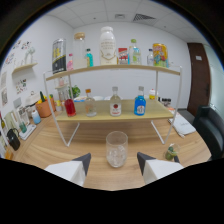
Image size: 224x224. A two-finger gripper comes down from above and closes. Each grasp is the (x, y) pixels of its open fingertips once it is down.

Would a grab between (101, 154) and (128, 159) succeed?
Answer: No

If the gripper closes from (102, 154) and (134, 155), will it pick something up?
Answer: No

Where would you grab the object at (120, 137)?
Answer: [[103, 145], [130, 144]]

